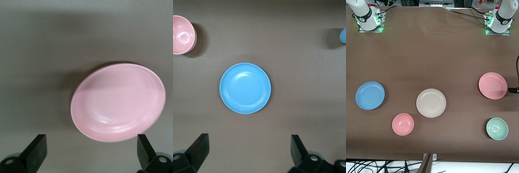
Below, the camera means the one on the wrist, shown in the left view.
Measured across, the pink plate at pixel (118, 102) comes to 20.0 cm.
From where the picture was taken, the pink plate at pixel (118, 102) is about 34.1 cm away.
